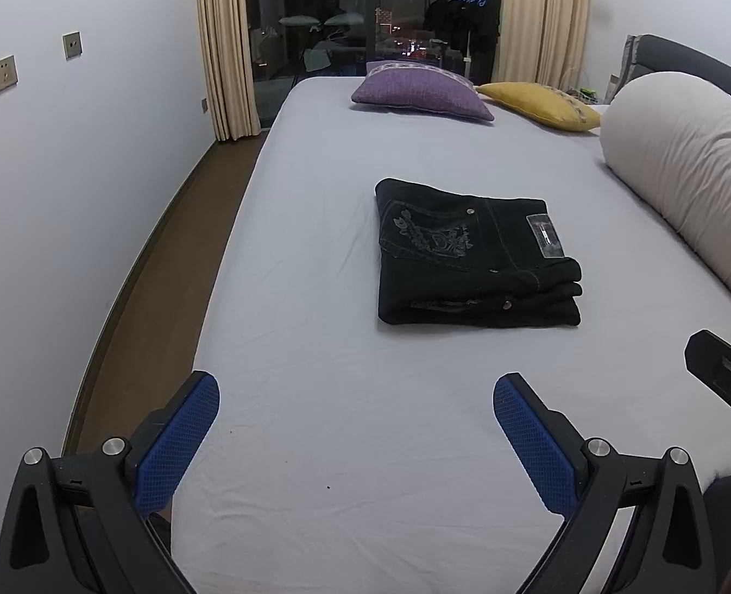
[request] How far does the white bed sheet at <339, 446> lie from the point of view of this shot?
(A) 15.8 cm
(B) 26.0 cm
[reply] B
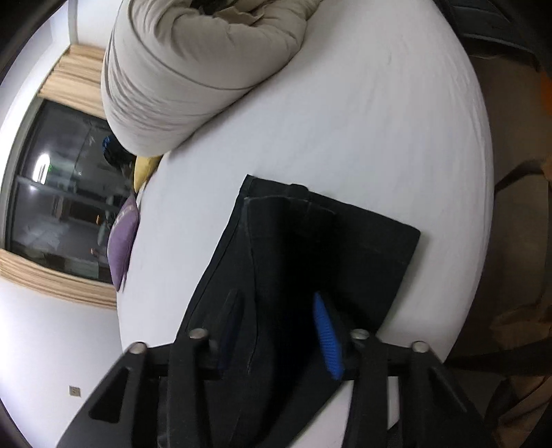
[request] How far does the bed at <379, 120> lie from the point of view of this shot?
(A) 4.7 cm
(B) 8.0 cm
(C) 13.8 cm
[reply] C
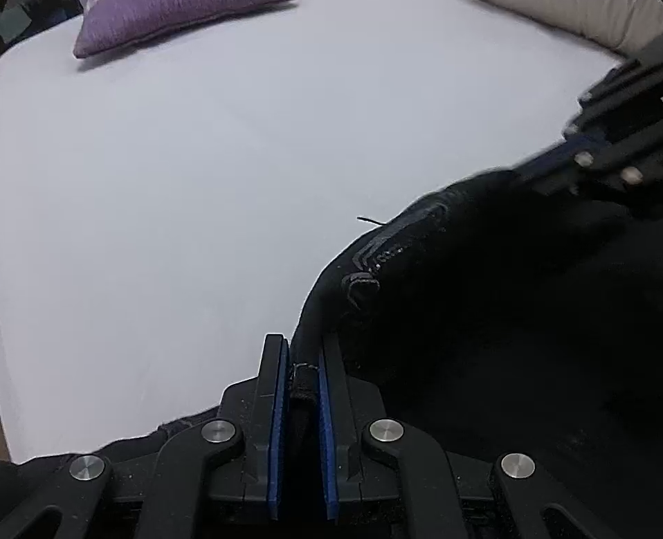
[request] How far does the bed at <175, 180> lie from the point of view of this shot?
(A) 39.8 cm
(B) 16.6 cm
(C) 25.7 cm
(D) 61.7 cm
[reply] A
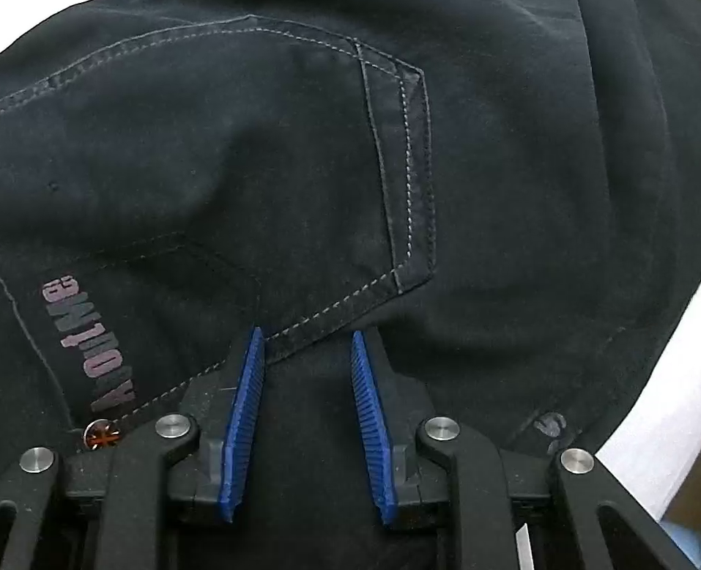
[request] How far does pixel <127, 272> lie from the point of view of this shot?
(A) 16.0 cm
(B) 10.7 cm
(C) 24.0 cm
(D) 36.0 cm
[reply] B
